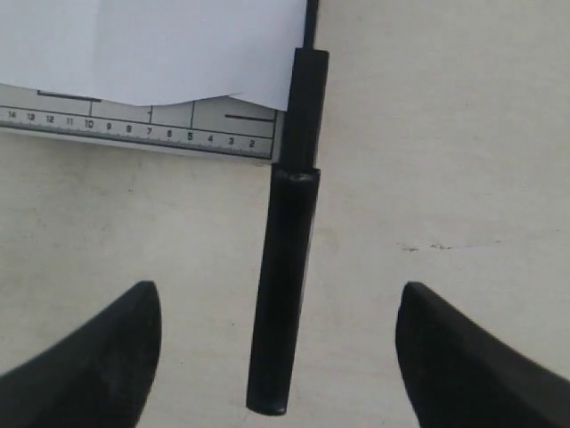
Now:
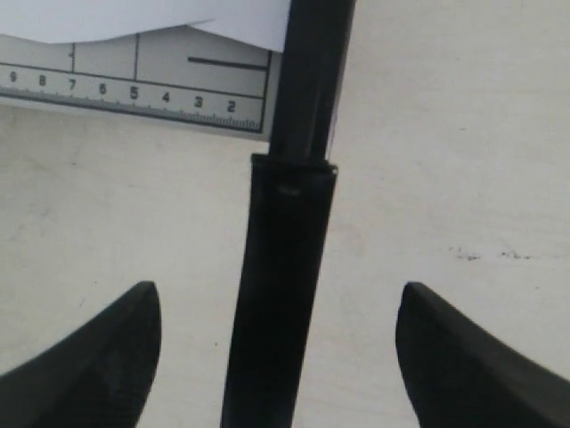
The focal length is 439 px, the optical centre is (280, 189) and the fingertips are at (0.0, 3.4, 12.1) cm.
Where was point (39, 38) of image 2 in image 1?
[130, 102]
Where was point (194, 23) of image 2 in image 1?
[231, 94]
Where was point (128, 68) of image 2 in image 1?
[187, 121]
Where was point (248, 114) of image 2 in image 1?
[263, 148]
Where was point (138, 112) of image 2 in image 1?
[192, 148]
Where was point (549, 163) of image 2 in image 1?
[457, 182]
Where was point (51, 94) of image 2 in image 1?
[133, 137]
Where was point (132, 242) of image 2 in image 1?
[170, 248]
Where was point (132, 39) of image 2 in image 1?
[190, 104]
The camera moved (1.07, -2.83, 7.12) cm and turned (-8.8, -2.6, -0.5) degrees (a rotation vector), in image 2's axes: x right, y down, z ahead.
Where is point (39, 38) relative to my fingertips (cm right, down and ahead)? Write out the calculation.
Same point in image 1: (130, 102)
Lens distortion: small
Corrected for the turn = (130, 102) rotated by (8.8, 2.6, 0.5) degrees = (147, 30)
Disparity in x = 147 − 39 = 108 px
Pixels from centre = 147 − 280 = -133 px
Depth = (focal length × move right − pixels from centre × move ahead) ÷ disparity = (439 × 1.07 − (-133) × 7.12) ÷ 108 = (469.73 − (-946.96)) ÷ 108 = 1416.69 ÷ 108 = 13.1 cm
Right of the camera = (x − centre x) × depth ÷ focal length = (39 − 280) × 13.1 ÷ 439 = -7.2 cm
Down from the camera = (y − centre y) × depth ÷ focal length = (38 − 189) × 13.1 ÷ 439 = -4.5 cm
Offset = (right, down, depth) − fingertips = (-7.2, -4.5, 13.1) − (0.0, 3.4, 12.1) = (-7.2, -7.9, 1.0) cm
Is that point where the fingertips would close? no
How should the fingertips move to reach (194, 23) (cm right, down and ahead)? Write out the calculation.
Same point in image 1: (231, 94)
Lens distortion: small
Corrected for the turn = (231, 94) rotated by (8.8, 2.6, 0.5) degrees = (250, 21)
Disparity in x = 250 − 194 = 56 px
Pixels from centre = 250 − 280 = -30 px
Depth = (focal length × move right − pixels from centre × move ahead) ÷ disparity = (439 × 1.07 − (-30) × 7.12) ÷ 56 = (469.73 − (-213.6)) ÷ 56 = 683.33 ÷ 56 = 12.2 cm
Right of the camera = (x − centre x) × depth ÷ focal length = (194 − 280) × 12.2 ÷ 439 = -2.4 cm
Down from the camera = (y − centre y) × depth ÷ focal length = (23 − 189) × 12.2 ÷ 439 = -4.6 cm
Offset = (right, down, depth) − fingertips = (-2.4, -4.6, 12.2) − (0.0, 3.4, 12.1) = (-2.4, -8.0, 0.1) cm
Is that point where the fingertips would close? no
